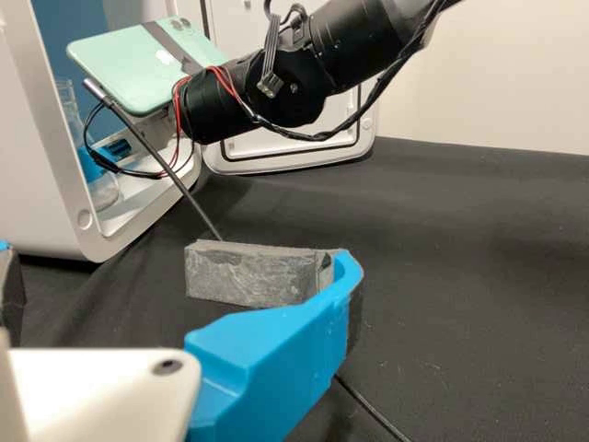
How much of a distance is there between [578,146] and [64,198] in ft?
2.23

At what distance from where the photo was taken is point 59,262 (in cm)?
42.3

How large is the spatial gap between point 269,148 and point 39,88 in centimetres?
32.6

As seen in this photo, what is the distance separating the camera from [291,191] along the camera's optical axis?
560 millimetres

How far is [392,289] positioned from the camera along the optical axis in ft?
1.19

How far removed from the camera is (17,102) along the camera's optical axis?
32.5 cm

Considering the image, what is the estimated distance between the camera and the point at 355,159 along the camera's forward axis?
2.143 feet

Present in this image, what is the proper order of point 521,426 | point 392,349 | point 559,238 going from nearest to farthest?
point 521,426 → point 392,349 → point 559,238

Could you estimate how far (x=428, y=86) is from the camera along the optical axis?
0.67 meters

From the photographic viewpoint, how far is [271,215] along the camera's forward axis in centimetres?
49.8

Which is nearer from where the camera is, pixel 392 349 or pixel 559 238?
pixel 392 349

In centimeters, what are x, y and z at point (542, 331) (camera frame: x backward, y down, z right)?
(-31.3, 8.2, 18.7)

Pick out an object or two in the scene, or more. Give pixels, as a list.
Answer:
- flask [69,98]

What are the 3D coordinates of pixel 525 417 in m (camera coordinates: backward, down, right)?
(-0.252, 0.118, 0.140)

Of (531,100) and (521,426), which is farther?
(531,100)

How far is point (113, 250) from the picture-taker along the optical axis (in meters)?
0.42

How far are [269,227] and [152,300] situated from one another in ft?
0.51

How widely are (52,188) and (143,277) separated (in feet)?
0.36
